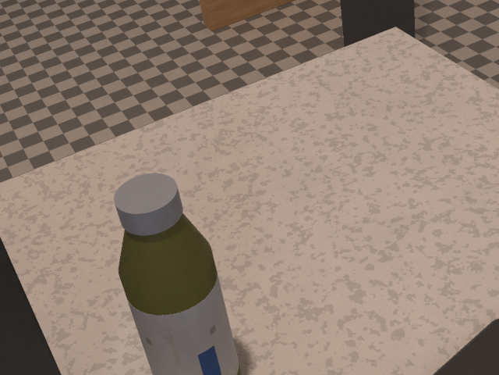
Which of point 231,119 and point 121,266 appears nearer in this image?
point 121,266

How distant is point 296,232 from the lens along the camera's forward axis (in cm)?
56.2

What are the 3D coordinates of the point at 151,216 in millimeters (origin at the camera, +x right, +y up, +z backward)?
(-44, -13, -375)

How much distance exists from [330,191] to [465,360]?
183mm

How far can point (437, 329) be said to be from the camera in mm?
477

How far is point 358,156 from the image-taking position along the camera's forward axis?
61.8 centimetres

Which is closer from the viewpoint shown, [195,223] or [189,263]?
[189,263]

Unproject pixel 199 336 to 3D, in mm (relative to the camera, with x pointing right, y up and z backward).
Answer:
(-25, -74, -415)

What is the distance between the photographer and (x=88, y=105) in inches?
87.10

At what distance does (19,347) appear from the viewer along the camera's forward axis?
37.6cm

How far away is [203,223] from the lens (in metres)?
0.58

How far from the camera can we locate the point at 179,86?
2221 millimetres

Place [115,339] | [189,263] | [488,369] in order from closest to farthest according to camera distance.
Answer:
1. [189,263]
2. [488,369]
3. [115,339]

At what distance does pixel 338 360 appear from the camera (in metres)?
0.47

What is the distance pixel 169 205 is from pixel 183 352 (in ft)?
0.28

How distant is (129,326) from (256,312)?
0.08 metres

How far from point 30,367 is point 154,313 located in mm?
62
